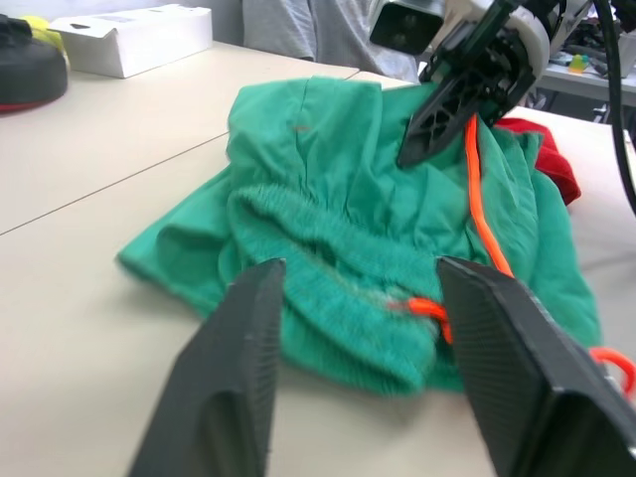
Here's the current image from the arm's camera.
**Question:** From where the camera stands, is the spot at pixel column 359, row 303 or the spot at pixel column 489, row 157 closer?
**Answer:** The spot at pixel column 359, row 303 is nearer.

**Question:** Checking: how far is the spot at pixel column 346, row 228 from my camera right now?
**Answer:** Close to 19.6 centimeters.

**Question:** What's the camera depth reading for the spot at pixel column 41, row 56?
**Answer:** Close to 39.6 centimeters.

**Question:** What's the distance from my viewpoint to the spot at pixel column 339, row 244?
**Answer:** Approximately 18.8 centimeters.

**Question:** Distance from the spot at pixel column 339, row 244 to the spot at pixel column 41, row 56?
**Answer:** That's roughly 40.8 centimeters.

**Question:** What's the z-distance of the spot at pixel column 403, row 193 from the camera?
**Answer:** 21.4 centimeters or so.

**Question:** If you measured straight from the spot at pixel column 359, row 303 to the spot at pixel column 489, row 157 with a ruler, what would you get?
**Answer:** roughly 12.2 centimeters

